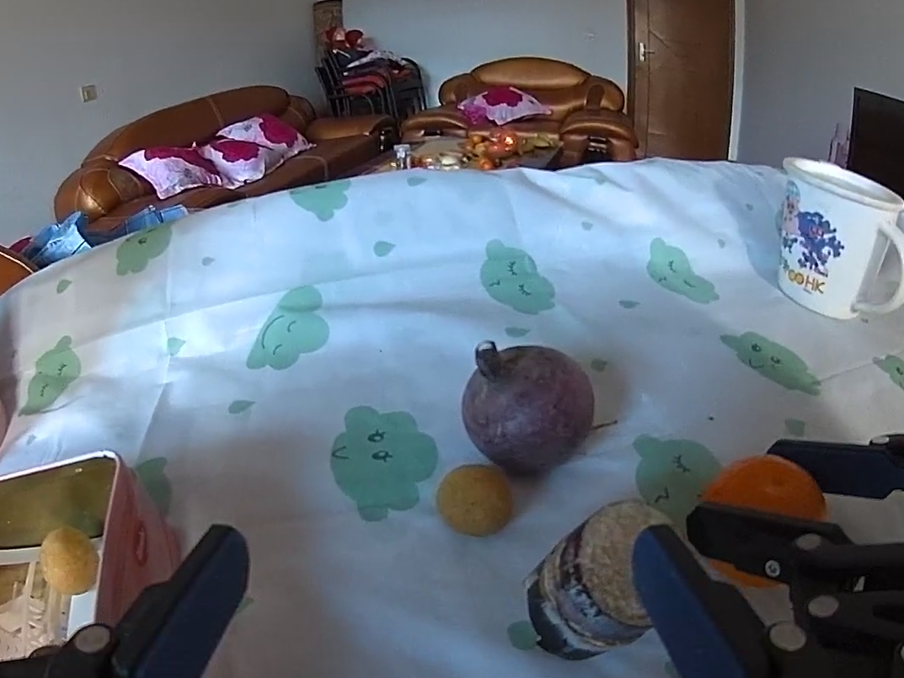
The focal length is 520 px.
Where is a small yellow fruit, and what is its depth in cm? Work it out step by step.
Pixel: (473, 495)
Edge pixels: (436, 500), (512, 500)
Span in the image = 512 − 436 = 76 px
True span ≈ 2.6 cm
Distance = focal length × true span / span in the image = 520 × 2.6 / 76 = 17.8 cm
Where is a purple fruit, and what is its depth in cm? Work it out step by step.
Pixel: (525, 400)
Edge pixels: (461, 403), (593, 416)
Span in the image = √((593 − 461)² + (416 − 403)²) = 133 px
True span ≈ 5.0 cm
Distance = focal length × true span / span in the image = 520 × 5.0 / 133 = 19.5 cm
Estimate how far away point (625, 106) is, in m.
3.473
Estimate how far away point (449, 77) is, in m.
3.723
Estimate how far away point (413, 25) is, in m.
3.512
